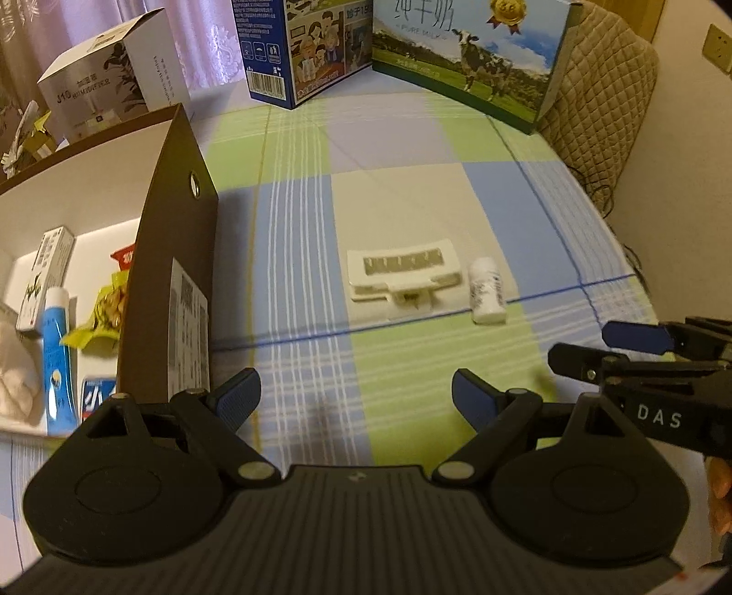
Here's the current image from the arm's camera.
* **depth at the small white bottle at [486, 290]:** 24 centimeters
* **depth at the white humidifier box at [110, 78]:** 23 centimeters
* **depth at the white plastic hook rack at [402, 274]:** 25 centimeters
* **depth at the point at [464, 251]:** 29 centimeters
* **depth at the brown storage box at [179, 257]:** 20 centimeters
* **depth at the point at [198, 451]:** 7 centimeters
